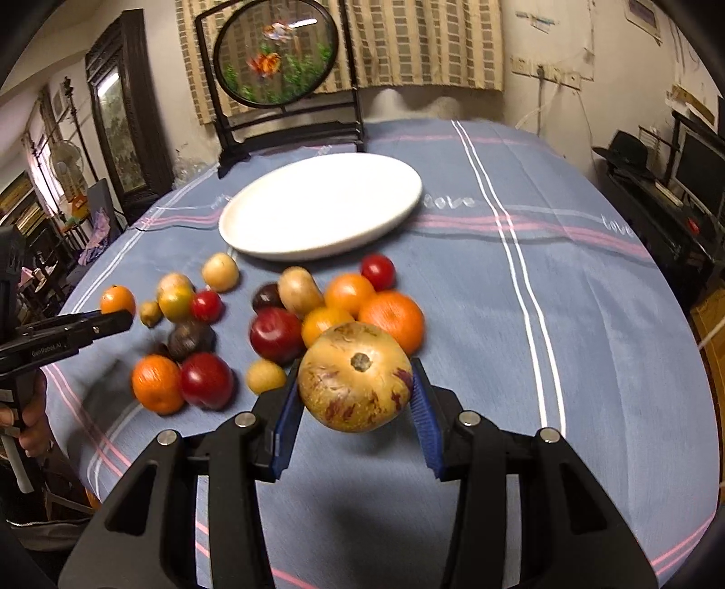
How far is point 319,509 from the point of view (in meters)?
0.120

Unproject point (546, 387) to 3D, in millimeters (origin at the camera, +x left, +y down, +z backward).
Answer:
(-125, 61, -149)

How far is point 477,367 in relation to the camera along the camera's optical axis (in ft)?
0.565

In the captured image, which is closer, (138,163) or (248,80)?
(248,80)

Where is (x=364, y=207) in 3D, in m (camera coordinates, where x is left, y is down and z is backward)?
(-0.006, -0.108, -0.330)

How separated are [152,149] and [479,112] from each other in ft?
5.651

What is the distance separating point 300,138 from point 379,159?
0.297 m

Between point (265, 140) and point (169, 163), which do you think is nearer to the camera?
point (265, 140)

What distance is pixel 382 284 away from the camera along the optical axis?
0.220 meters

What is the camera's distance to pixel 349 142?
582mm

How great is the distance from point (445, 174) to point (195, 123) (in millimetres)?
1533

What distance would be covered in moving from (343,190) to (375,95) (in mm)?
928

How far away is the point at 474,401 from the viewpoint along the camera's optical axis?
0.156 metres

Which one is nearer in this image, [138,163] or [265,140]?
[265,140]

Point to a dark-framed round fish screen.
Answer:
(275, 60)

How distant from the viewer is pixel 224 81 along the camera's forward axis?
1.488 feet

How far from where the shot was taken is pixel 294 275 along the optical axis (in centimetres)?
21.0

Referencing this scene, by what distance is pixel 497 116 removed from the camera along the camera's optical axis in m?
0.894
